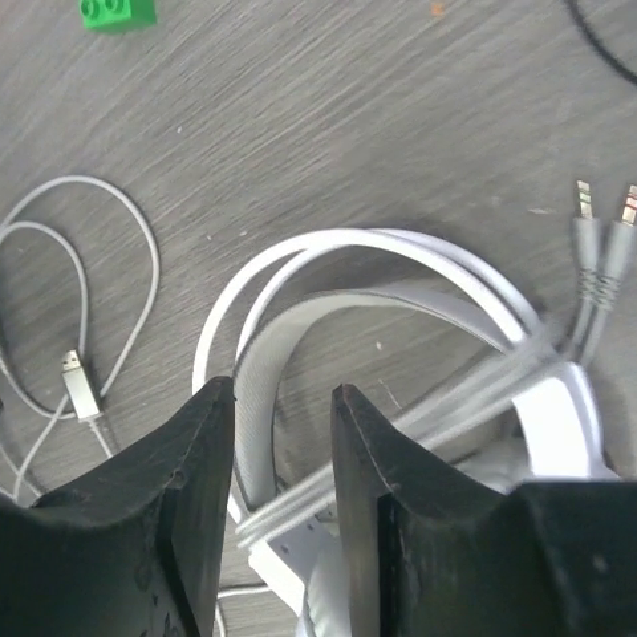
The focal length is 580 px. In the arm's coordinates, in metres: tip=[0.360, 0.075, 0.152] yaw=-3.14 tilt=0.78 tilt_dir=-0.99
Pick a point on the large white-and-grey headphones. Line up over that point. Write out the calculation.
Large white-and-grey headphones: at (531, 381)
Where the gripper would land: (425, 301)
Error right in the picture ≈ 0.053 m
Error up in the picture ≈ -0.012 m
Picture right, in the arm's axes = (cos(yaw), sin(yaw)) = (cos(-3.14), sin(-3.14)) = (-1.000, -0.002)
Picture up, in the arm's axes = (-sin(yaw), cos(yaw)) = (0.002, -1.000)
Move = error right × picture right + error up × picture up = 0.053 × (-1.000, -0.002) + (-0.012) × (0.002, -1.000) = (-0.053, 0.012) m
Target = tip + move = (0.360, 0.075) + (-0.053, 0.012) = (0.307, 0.087) m
Length of the move = √((-0.053)² + 0.012²) = 0.054 m
Already lined up (within 0.02 m)? 0.054 ≥ 0.02, so no
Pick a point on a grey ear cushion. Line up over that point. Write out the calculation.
Grey ear cushion: at (328, 587)
Where the gripper would land: (425, 301)
Error right in the picture ≈ -0.015 m
Error up in the picture ≈ -0.111 m
Picture right, in the arm's axes = (cos(yaw), sin(yaw)) = (cos(-3.14), sin(-3.14)) = (-1.000, -0.002)
Picture up, in the arm's axes = (-sin(yaw), cos(yaw)) = (0.002, -1.000)
Move = error right × picture right + error up × picture up = -0.015 × (-1.000, -0.002) + (-0.111) × (0.002, -1.000) = (0.015, 0.111) m
Target = tip + move = (0.360, 0.075) + (0.015, 0.111) = (0.375, 0.186) m
Length of the move = √(0.015² + 0.111²) = 0.112 m
Already lined up (within 0.02 m)? 0.112 ≥ 0.02, so no
